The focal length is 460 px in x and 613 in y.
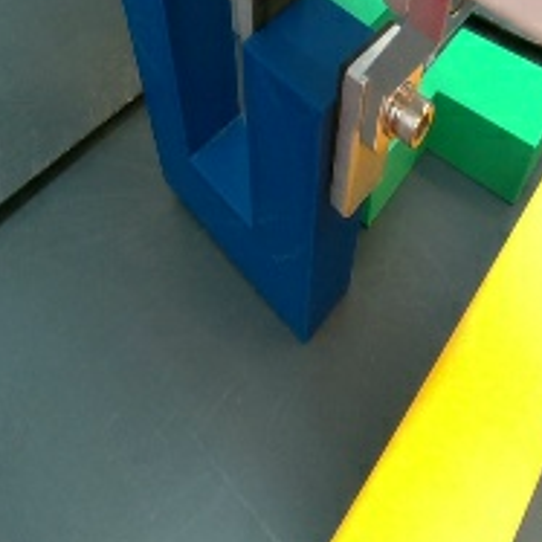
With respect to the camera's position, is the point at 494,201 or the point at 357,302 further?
the point at 494,201

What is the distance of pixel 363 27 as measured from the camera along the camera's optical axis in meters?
0.134

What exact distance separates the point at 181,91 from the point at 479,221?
0.484 ft

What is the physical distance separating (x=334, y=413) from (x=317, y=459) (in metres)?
0.016

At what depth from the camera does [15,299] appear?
0.216 metres

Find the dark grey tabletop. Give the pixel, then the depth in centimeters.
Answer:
(94, 413), 18.9 centimeters

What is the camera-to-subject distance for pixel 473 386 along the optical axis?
144mm

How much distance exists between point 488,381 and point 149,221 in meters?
0.164

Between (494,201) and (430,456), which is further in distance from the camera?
(494,201)

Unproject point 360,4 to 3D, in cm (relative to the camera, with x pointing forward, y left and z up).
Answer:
(25.6, -5.2, 11.6)

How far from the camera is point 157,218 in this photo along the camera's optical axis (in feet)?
0.764

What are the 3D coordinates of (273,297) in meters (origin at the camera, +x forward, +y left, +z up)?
(0.197, -0.001, -0.008)

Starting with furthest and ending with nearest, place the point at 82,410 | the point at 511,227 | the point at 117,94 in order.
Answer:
1. the point at 117,94
2. the point at 511,227
3. the point at 82,410

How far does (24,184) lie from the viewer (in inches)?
9.39

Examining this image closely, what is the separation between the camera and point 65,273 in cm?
22.1

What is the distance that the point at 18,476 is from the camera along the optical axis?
179 mm

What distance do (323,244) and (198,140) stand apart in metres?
0.074

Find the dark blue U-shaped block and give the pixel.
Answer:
(244, 137)

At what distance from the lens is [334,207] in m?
0.147
